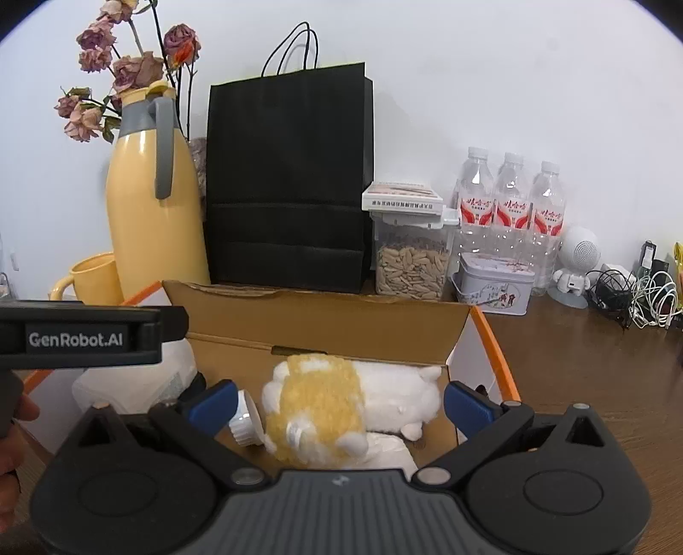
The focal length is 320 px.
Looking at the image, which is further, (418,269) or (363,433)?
(418,269)

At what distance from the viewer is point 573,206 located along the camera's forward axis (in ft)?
1.402

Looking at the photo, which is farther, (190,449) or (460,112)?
(460,112)

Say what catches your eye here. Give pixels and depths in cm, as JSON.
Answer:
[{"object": "box", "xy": [325, 325], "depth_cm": 30.1}, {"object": "small white-capped bottle", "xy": [243, 421], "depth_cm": 19.1}]

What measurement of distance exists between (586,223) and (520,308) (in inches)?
9.68

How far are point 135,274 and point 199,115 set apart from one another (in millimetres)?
357

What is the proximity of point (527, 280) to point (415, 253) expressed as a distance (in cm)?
16.4

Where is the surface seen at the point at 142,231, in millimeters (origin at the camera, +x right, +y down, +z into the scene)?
(-249, -95, 333)

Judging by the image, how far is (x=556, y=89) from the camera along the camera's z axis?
346mm

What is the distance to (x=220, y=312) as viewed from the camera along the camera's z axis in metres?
0.317

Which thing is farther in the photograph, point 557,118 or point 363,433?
point 557,118

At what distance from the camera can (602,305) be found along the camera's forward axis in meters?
0.420

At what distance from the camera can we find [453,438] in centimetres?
21.9

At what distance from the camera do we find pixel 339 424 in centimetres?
15.0

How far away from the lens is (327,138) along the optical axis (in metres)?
0.378

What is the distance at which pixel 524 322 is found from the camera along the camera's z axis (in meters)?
0.386

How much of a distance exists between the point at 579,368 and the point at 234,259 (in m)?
0.510

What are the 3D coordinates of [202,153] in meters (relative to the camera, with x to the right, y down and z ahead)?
(-0.224, -0.249, 0.436)
